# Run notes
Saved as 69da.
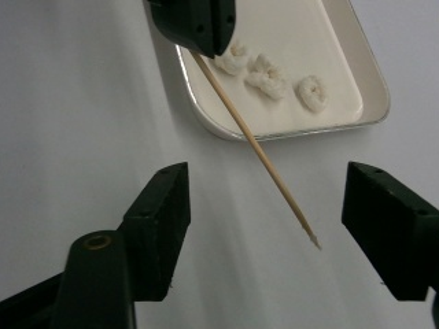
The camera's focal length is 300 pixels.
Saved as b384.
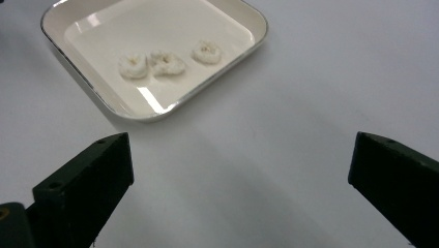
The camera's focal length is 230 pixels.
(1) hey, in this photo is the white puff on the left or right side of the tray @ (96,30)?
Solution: right
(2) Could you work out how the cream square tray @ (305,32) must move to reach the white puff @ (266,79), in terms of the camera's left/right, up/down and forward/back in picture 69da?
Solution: 3.3 cm left; 4.8 cm down; 4.8 cm back
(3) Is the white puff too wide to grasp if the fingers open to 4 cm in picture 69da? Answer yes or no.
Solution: no
